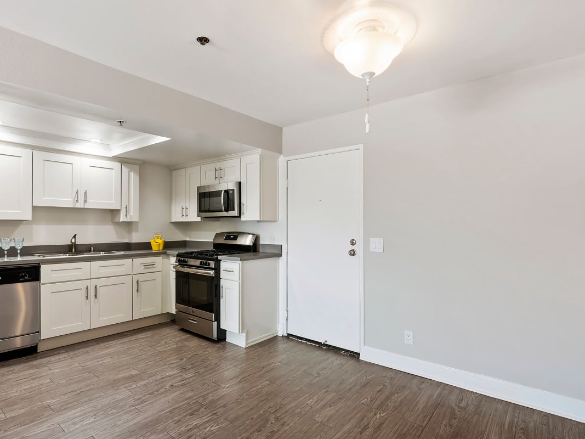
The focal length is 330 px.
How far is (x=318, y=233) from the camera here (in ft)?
11.9

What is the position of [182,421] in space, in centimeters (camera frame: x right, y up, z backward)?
(-73, -133, -217)

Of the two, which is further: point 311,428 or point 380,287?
point 380,287

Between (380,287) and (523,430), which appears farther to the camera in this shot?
(380,287)

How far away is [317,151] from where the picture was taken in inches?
144

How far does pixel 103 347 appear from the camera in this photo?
11.2ft

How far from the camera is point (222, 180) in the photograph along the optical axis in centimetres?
419

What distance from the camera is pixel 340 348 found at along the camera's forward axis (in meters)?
3.44

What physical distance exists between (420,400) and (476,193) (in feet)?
5.39

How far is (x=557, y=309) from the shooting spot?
2.39 m

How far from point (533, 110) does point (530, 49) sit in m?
0.44

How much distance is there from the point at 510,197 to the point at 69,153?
176 inches

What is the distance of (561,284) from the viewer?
2.38 metres

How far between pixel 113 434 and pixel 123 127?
2333 millimetres

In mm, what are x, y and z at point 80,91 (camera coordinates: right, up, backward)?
(-1468, 881, -2236)

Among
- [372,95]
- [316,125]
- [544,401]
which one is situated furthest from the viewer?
[316,125]

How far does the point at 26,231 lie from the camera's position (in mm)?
3593

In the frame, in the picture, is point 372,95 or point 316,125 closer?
point 372,95

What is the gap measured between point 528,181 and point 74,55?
3.32m

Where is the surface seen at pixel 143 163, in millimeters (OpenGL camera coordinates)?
(-2102, 791, -4588)

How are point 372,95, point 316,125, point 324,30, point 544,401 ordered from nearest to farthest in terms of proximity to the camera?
point 324,30 → point 544,401 → point 372,95 → point 316,125

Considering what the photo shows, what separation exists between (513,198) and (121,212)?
4.26 metres

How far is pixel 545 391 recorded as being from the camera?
2.42 metres
